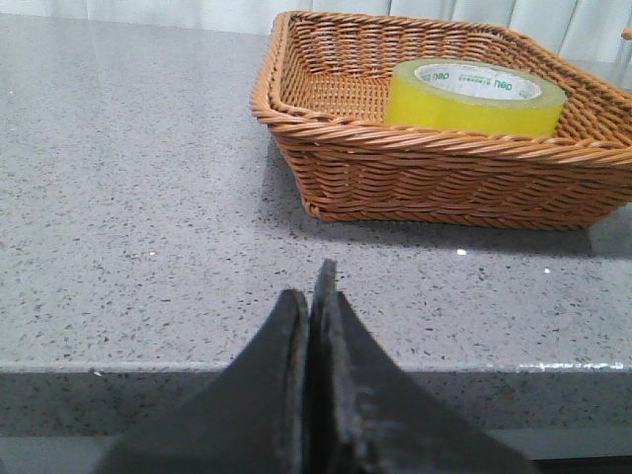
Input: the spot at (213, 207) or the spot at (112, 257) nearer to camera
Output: The spot at (112, 257)
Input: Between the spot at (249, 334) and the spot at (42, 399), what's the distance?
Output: Roughly 77 millimetres
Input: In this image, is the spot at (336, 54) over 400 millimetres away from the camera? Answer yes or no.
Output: Yes
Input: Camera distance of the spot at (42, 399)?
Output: Roughly 177 millimetres
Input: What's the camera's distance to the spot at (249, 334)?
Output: Roughly 195 millimetres
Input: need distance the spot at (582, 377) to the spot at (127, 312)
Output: Roughly 186 millimetres
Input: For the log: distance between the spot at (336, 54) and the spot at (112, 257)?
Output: Roughly 351 millimetres
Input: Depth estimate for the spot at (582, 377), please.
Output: Roughly 197 millimetres
